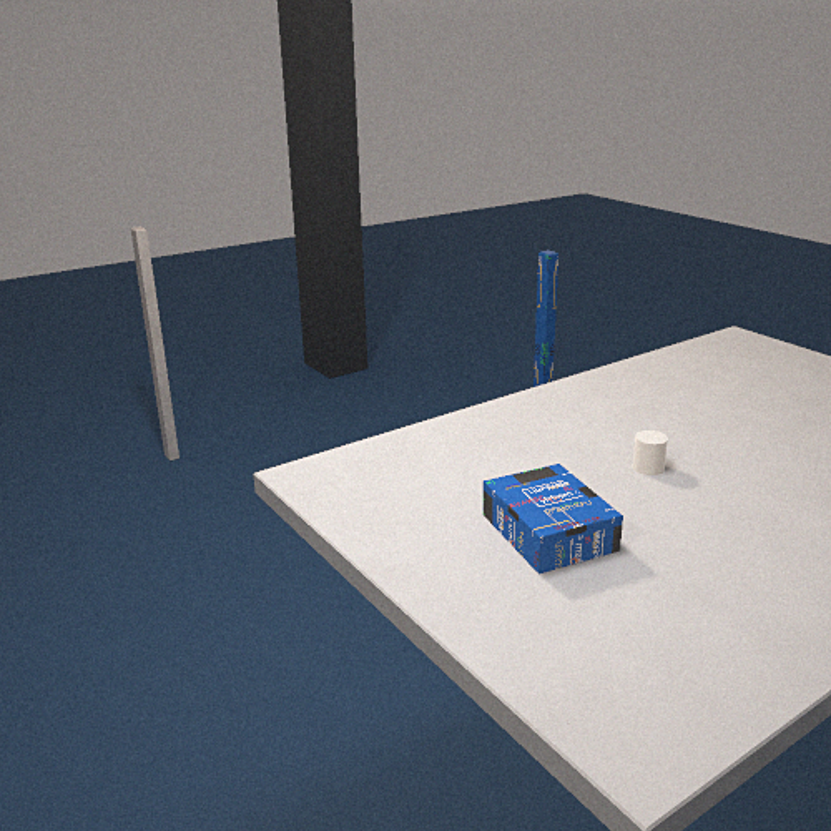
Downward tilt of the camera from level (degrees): 25 deg
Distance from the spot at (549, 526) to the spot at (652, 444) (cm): 22.9 cm
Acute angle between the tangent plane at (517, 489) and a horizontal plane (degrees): 0 deg
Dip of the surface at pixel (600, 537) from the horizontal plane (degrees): 90 deg
